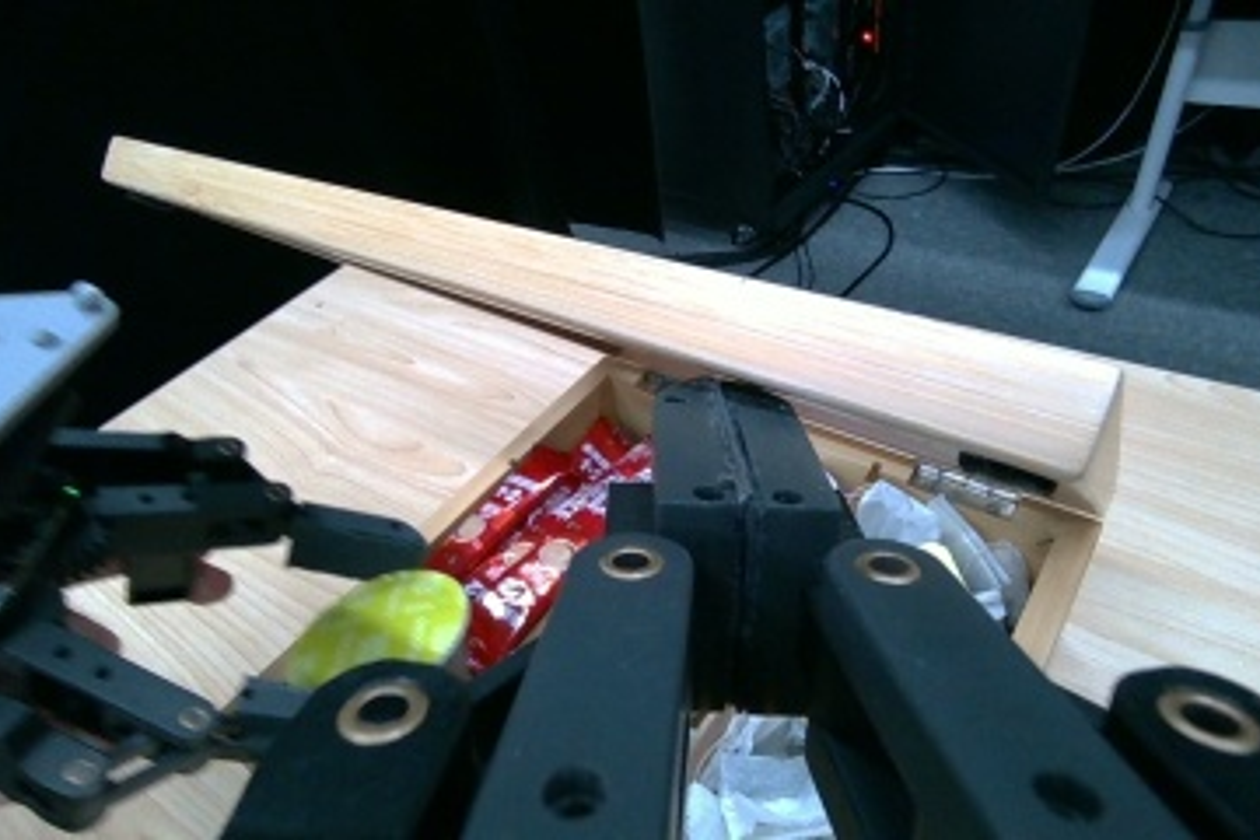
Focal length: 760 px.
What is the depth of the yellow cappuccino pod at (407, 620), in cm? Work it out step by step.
Actual span ≈ 5.0 cm
Endpoints: (299, 639), (468, 610)
Apparent span = √((468 - 299)² + (639 - 610)²) = 171 px
Depth = focal length · actual span / apparent span = 760 · 5.0 / 171 = 22.2 cm
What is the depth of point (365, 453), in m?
0.476
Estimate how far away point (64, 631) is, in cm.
17.7
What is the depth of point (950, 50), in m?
1.690
